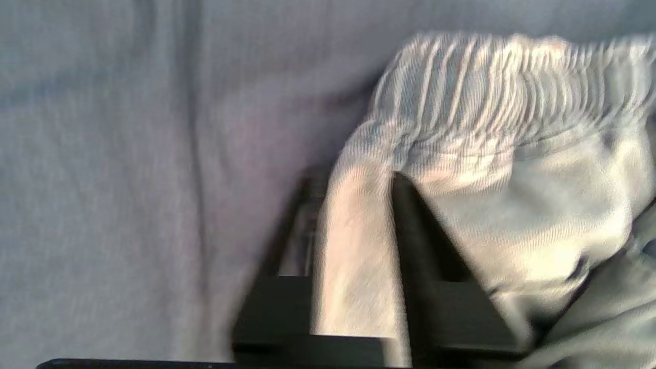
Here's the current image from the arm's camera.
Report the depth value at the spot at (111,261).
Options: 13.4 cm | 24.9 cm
13.4 cm
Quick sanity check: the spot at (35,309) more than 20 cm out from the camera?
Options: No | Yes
No
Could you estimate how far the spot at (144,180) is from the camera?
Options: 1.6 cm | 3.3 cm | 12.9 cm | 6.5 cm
12.9 cm
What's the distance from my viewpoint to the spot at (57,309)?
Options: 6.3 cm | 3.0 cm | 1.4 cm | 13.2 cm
13.2 cm
